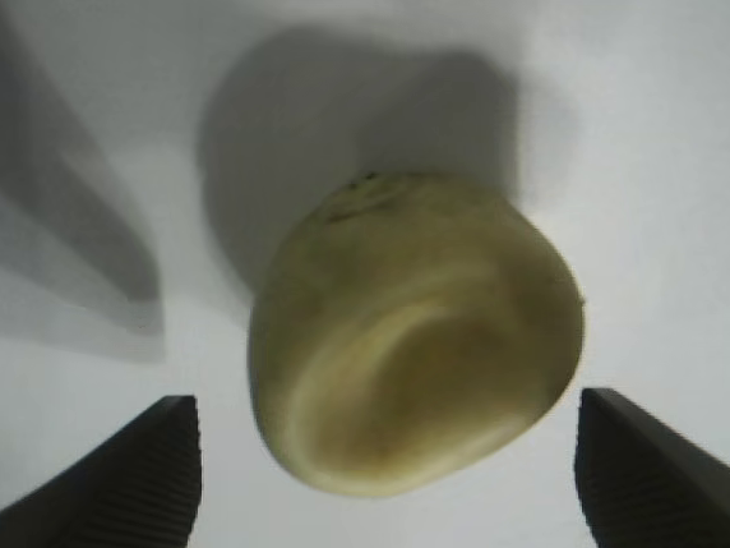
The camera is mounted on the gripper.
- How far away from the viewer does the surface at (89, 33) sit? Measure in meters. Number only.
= 0.124
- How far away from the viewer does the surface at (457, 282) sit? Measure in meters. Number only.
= 0.105
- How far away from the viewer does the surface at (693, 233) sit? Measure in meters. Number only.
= 0.163
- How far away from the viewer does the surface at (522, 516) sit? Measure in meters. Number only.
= 0.213
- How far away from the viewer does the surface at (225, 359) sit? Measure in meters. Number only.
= 0.165
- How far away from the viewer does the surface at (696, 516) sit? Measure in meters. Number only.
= 0.081
